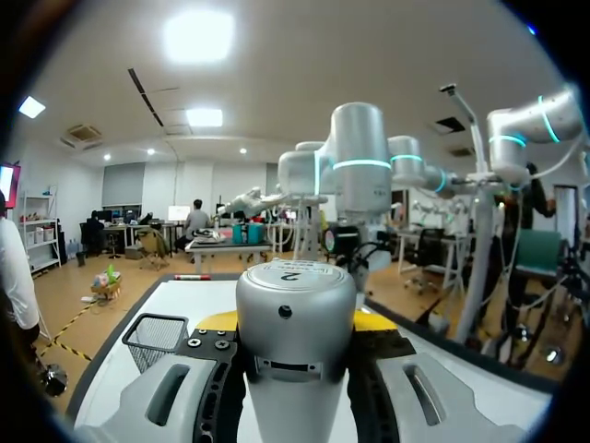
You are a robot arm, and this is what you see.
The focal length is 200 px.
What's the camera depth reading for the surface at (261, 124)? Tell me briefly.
3.13 m.
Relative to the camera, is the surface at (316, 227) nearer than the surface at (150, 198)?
Yes.
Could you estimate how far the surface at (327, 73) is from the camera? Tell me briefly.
1.70 m.
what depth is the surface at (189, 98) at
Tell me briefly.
1.96 m.
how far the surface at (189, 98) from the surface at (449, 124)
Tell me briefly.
Looks like 4.03 m.
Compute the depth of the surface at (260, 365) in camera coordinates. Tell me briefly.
Depth: 0.07 m.
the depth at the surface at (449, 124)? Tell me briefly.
Depth: 2.17 m.
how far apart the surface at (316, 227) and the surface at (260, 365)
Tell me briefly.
It's about 2.38 m.
